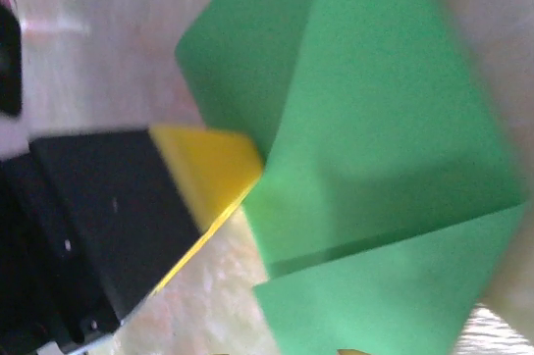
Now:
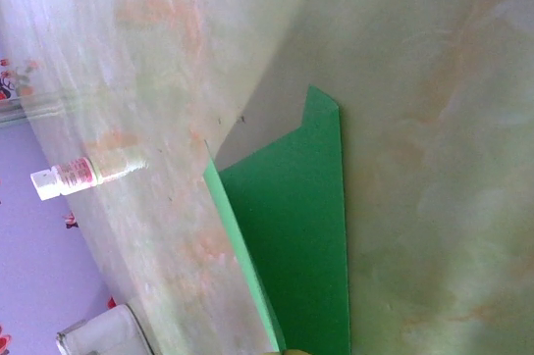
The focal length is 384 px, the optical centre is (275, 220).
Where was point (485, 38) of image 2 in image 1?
out of view
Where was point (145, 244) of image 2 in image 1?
[77, 108]
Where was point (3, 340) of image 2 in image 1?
out of view
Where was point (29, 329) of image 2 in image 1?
out of view
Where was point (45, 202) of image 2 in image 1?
out of view
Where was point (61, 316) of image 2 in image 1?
out of view
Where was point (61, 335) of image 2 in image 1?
out of view
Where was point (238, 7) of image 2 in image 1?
out of view
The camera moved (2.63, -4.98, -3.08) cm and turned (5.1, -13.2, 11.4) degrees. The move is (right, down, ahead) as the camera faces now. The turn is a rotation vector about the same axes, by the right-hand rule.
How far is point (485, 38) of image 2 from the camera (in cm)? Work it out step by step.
Match in image 1: out of view, so can't triangulate
Estimated depth ≈ 6.7 cm
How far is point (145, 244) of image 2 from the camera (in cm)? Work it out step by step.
Match in image 1: (77, 108)
Lens distortion: small
Without the rotation = (77, 108) rotated by (-5.1, 13.2, -11.4) degrees = (168, 181)
Disparity in y = 181 − 244 = -63 px
Pixels from centre = 181 − 220 = -39 px
Depth = (focal length × move down − pixels from centre × move ahead) / disparity = (384 × (-4.98) − (-39) × (-3.08)) / (-63) = (-1912.32 − 120.12) / (-63) = -2032.44 / (-63) = 32.3 cm
